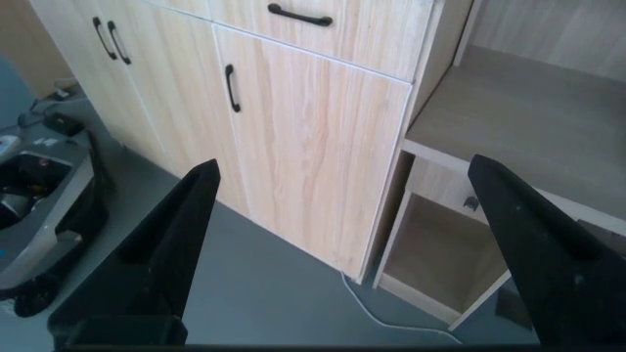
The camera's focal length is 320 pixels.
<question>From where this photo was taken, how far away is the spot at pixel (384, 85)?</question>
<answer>About 20.6 inches.</answer>
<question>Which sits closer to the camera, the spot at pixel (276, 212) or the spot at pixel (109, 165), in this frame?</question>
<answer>The spot at pixel (276, 212).</answer>
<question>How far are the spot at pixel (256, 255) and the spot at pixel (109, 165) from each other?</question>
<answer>About 29.0 inches.</answer>
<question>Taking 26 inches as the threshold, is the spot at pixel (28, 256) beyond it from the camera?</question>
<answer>Yep.</answer>
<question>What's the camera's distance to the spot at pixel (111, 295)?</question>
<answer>About 2.8 inches.</answer>
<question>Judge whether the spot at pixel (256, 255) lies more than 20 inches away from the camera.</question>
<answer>Yep.</answer>
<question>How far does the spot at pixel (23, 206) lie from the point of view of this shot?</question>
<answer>About 40.2 inches.</answer>
